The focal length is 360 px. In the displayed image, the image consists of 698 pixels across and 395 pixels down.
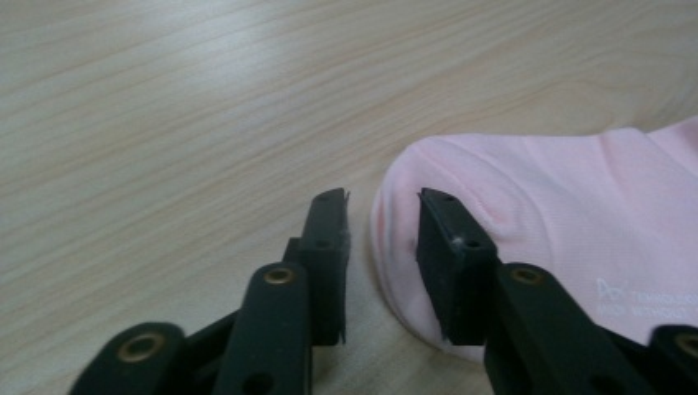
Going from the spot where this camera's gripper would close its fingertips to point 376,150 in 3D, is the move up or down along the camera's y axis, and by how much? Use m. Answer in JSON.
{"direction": "up", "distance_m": 0.025}

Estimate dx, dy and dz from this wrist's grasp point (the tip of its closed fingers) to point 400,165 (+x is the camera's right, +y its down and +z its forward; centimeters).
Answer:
(0.7, -1.8, 0.4)

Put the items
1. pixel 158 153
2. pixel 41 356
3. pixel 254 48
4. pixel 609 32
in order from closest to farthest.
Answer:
pixel 41 356 < pixel 158 153 < pixel 254 48 < pixel 609 32

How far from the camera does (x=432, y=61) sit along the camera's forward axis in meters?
0.160

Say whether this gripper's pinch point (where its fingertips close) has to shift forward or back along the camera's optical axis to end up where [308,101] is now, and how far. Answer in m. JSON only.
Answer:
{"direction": "forward", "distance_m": 0.028}

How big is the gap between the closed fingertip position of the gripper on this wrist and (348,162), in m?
0.028

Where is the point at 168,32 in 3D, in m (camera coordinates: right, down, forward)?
(-0.078, -0.072, 0.154)

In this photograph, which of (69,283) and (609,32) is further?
(609,32)

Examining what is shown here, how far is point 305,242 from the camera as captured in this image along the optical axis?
0.076 meters

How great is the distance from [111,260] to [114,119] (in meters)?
0.055

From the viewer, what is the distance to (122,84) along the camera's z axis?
0.137 metres

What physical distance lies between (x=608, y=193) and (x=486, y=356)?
77 millimetres

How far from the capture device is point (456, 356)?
0.101 meters

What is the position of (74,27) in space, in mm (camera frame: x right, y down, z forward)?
(-116, -72, 150)

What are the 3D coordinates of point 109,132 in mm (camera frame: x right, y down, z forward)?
(-85, -23, 126)

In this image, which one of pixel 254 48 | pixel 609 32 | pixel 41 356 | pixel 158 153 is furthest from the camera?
pixel 609 32

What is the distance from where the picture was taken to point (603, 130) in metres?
0.149

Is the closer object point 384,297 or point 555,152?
point 384,297

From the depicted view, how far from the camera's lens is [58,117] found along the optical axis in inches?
5.02

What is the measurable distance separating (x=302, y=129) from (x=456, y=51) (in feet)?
0.278

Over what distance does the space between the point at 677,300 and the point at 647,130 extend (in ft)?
0.293

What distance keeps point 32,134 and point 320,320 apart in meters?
0.124

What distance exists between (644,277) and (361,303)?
0.078m

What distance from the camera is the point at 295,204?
119mm

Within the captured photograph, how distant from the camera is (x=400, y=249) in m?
0.096

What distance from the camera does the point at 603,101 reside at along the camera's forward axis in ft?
0.518

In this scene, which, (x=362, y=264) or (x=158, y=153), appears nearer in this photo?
(x=362, y=264)
